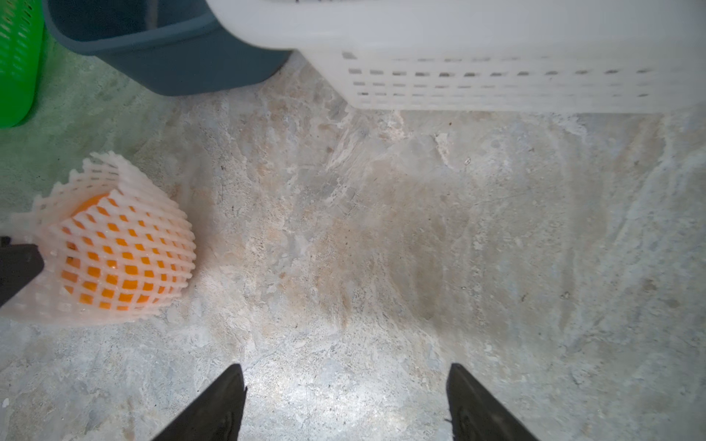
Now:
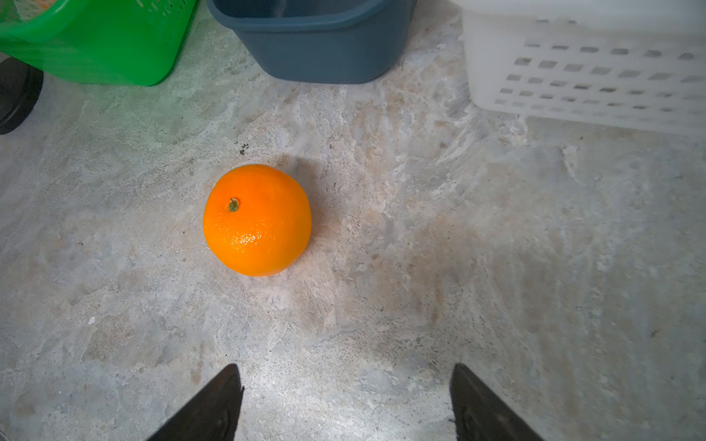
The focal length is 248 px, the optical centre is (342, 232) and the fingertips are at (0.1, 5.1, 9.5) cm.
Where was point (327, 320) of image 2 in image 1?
[247, 347]
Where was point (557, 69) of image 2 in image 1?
[388, 74]
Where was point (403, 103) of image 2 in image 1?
[286, 110]
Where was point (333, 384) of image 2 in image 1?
[262, 408]
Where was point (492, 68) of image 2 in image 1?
[337, 77]
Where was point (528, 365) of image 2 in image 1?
[428, 349]
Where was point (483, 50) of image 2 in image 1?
[321, 61]
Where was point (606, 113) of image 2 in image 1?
[457, 102]
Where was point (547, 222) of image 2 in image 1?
[430, 212]
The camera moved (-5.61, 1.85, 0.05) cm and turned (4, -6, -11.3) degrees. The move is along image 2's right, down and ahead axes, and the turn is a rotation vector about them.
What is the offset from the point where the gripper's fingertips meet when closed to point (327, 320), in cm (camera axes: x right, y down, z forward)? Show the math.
Match in image 1: (247, 347)
Lens distortion: small
Corrected for the turn = (247, 347) rotated by (-4, 6, 11.3) degrees = (251, 345)
Shift in x = 251 - 327 = -76 px
Pixels from centre = 251 - 342 = -91 px
Depth = (focal length · move right - pixels from centre · move ahead) / shift = (248 · (-5.61) - (-91) · 0.05) / (-76) = (-1391.28 - (-4.55)) / (-76) = -1386.73 / (-76) = 18.2 cm
Right of the camera ≈ -1.1 cm
Down from the camera ≈ 6.0 cm
From the fingertips = (right, down, depth) - fingertips = (-1.1, 6.0, 18.2) - (0.1, 5.1, 9.5) = (-1.2, 0.9, 8.7) cm
Between the fingers? no
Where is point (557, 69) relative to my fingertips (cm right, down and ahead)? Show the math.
Match in image 1: (388, 74)
Lens distortion: small
Corrected for the turn = (388, 74) rotated by (-4, 6, 11.3) degrees = (441, 107)
Shift in x = 441 - 557 = -116 px
Pixels from centre = 441 - 342 = 99 px
Depth = (focal length · move right - pixels from centre · move ahead) / shift = (248 · (-5.61) - 99 · 0.05) / (-116) = (-1391.28 - 4.95) / (-116) = -1396.23 / (-116) = 12.0 cm
Right of the camera ≈ 10.4 cm
Down from the camera ≈ -7.4 cm
From the fingertips = (right, down, depth) - fingertips = (10.4, -7.4, 12.0) - (0.1, 5.1, 9.5) = (10.3, -12.5, 2.5) cm
Between the fingers? no
